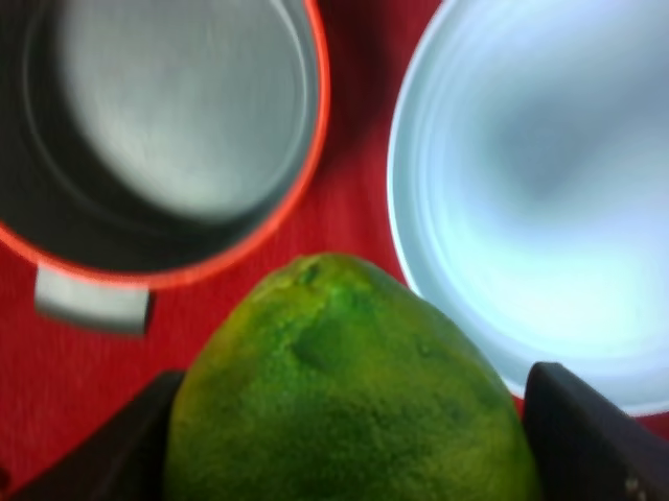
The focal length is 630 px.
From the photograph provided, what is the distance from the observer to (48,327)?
12.34 inches

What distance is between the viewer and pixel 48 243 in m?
0.251

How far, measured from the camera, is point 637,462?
0.085m

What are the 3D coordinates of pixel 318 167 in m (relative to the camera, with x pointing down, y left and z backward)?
(-0.042, 0.011, -0.302)

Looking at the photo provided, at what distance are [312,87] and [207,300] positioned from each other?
115mm

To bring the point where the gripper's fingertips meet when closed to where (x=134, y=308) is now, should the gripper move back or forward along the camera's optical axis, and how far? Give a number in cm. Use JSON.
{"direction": "forward", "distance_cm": 12.7}

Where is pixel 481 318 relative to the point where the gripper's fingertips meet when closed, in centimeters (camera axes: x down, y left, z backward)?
(0.2, -6.6, -19.0)

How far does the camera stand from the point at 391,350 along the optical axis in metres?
0.088

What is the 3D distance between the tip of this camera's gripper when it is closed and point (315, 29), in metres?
0.146

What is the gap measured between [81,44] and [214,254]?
0.113 meters

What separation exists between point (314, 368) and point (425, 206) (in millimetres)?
221

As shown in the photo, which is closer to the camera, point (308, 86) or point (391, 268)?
point (308, 86)

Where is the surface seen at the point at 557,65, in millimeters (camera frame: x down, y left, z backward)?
(-87, -99, -292)

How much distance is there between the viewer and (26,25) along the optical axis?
10.74 inches

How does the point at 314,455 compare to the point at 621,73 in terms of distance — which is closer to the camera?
the point at 314,455

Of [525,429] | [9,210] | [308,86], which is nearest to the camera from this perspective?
[525,429]

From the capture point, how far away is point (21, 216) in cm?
25.2

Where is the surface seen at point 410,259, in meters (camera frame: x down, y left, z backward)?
(0.002, -0.032, -0.290)

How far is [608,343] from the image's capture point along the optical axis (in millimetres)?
321

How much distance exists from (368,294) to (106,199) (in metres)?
0.237

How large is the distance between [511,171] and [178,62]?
6.38 inches

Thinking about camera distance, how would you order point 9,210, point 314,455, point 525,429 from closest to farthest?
point 314,455 < point 525,429 < point 9,210

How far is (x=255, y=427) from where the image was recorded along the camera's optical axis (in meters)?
0.084

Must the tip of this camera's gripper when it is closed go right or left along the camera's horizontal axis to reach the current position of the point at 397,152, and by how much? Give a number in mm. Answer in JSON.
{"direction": "right", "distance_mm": 22}

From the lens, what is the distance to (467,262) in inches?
12.17

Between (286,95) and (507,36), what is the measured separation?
0.103 meters
